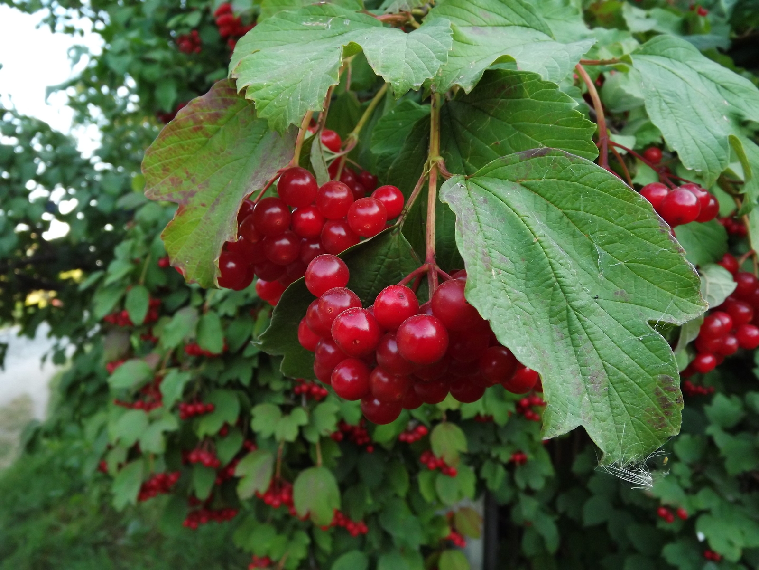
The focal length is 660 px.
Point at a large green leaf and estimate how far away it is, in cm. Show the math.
Location: (578, 292)
Opposite edges: (507, 158), (660, 443)
Apparent size = sqrt((660 - 507)^2 + (443 - 158)^2) = 323 px
Real size: about 5.8 cm
Depth = focal length * real size / apparent size = 660 * 5.8 / 323 = 11.9 cm
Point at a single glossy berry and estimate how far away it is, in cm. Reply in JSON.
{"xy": [422, 339], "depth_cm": 11.4}
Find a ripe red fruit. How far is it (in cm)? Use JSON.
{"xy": [454, 306], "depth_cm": 11.7}
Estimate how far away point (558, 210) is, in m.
0.13
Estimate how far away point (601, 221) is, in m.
0.12
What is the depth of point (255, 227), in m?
0.15
